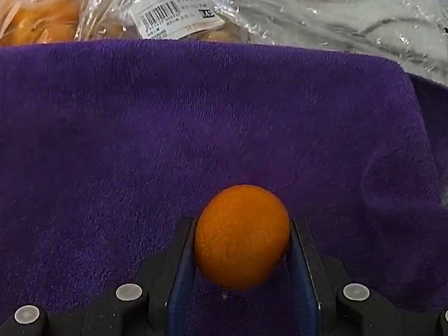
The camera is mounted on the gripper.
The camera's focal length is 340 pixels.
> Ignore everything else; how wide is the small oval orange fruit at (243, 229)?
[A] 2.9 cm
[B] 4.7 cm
[A] 2.9 cm
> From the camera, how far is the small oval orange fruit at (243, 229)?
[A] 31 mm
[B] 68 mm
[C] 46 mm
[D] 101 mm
[D] 101 mm
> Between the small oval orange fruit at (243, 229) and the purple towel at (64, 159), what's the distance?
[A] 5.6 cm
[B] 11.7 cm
[B] 11.7 cm
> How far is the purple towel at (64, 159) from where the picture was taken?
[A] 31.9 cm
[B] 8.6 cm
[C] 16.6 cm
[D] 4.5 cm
[C] 16.6 cm
